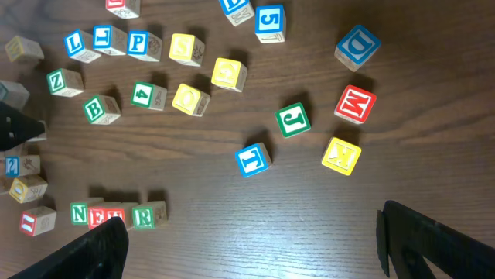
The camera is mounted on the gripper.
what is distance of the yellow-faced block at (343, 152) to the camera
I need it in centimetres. It's roughly 25.0 cm from the lens.
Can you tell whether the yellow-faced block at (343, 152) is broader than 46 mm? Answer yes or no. No.
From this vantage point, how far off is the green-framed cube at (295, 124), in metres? I'd estimate 0.263 m.
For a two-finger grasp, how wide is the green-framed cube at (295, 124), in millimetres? About 30 mm, judging by the image.
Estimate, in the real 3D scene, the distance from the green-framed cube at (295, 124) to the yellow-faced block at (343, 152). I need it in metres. I'd say 0.055 m.
